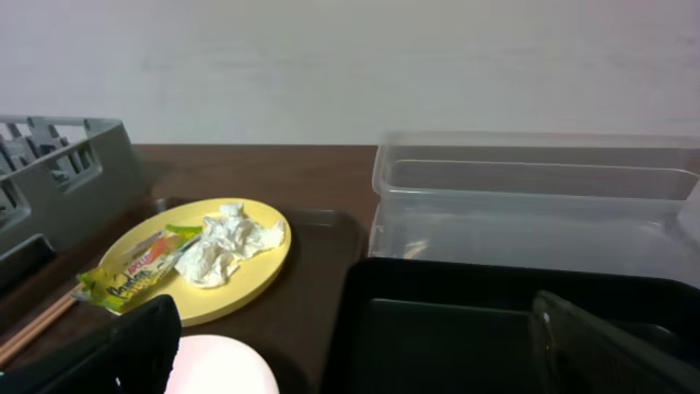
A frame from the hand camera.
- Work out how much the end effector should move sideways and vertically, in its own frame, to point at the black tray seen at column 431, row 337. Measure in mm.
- Right by 66 millimetres and down by 147 millimetres.
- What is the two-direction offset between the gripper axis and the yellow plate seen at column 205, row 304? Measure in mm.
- Left by 125 millimetres and down by 143 millimetres.
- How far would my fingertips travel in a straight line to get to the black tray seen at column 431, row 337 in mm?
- 211 millimetres.
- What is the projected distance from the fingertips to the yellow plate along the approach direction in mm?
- 168 millimetres.
